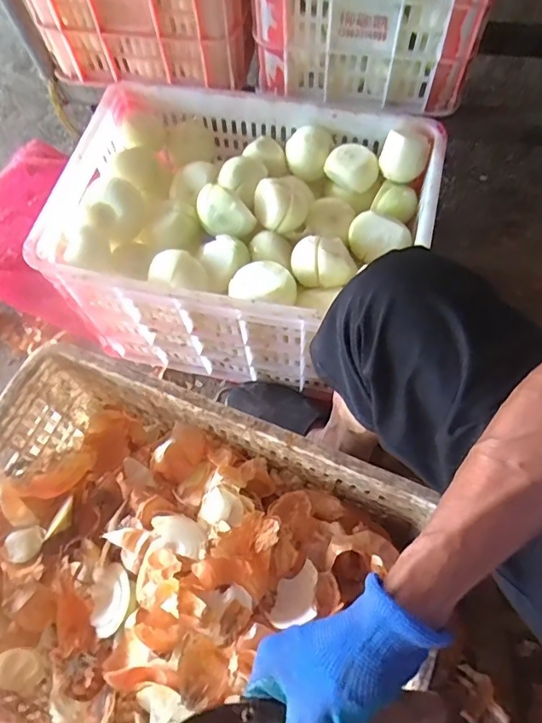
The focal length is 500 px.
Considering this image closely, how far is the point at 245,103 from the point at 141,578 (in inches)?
22.71

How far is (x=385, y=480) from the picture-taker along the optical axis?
50.1cm

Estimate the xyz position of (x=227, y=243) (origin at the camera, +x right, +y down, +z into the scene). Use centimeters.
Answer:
(-5.5, -14.8, 63.3)

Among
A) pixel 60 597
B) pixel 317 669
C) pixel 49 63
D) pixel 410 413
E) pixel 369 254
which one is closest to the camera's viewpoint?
pixel 317 669

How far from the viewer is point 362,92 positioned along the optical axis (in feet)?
2.242

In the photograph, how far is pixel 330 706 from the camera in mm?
290

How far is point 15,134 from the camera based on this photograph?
0.919 meters

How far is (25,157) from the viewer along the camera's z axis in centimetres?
81.4

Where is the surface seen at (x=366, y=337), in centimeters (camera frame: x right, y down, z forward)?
(7.4, -1.9, 38.8)

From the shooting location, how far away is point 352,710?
0.947 feet

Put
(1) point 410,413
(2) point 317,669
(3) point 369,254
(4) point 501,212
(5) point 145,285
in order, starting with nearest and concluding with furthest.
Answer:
(2) point 317,669 < (1) point 410,413 < (5) point 145,285 < (3) point 369,254 < (4) point 501,212

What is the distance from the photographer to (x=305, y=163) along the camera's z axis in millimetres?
677

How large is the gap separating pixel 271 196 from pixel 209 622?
486mm

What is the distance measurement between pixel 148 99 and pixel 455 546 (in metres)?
0.663

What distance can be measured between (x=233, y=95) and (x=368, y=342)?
1.440ft

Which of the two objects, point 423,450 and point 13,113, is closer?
point 423,450

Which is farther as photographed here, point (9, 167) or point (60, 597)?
point (9, 167)

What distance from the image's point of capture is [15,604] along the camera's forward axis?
0.518m

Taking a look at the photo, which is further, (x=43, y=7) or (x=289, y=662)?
(x=43, y=7)

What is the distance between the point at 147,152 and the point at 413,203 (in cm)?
36.8

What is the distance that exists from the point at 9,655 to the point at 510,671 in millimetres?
598

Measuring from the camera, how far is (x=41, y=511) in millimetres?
596

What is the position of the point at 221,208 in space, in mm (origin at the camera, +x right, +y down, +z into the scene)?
(-62, -194, 640)
